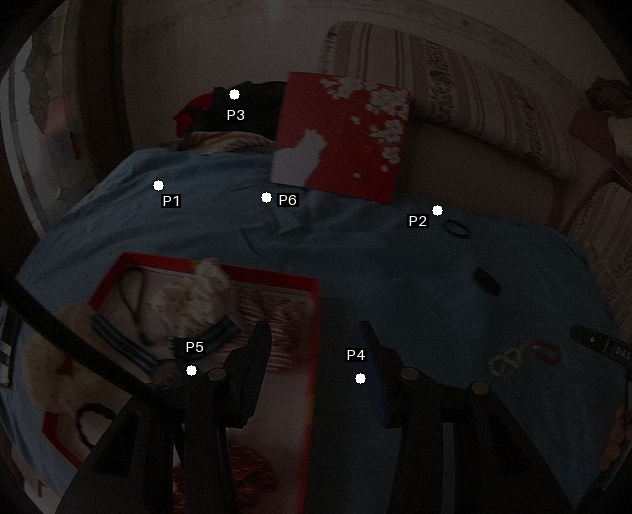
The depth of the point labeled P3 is 21.9 inches.
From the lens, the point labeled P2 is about 17.9 inches away.
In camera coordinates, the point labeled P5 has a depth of 6.6 inches.
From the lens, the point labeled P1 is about 16.7 inches away.
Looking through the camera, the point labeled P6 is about 16.2 inches away.
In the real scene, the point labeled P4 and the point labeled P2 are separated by 15.6 inches, point to point.
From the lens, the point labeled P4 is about 8.2 inches away.
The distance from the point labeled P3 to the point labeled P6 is 17.1 inches.
